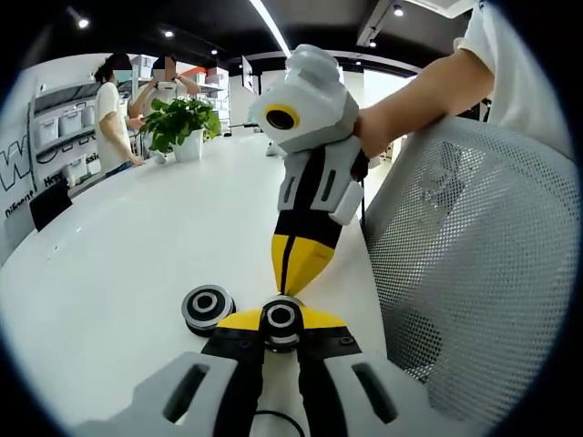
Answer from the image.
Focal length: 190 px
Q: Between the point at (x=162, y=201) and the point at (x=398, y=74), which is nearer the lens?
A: The point at (x=162, y=201)
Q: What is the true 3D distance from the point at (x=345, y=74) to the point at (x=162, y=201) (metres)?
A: 6.41 m
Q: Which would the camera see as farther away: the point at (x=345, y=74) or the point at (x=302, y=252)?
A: The point at (x=345, y=74)
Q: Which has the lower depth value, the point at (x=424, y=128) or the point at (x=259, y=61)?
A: The point at (x=424, y=128)
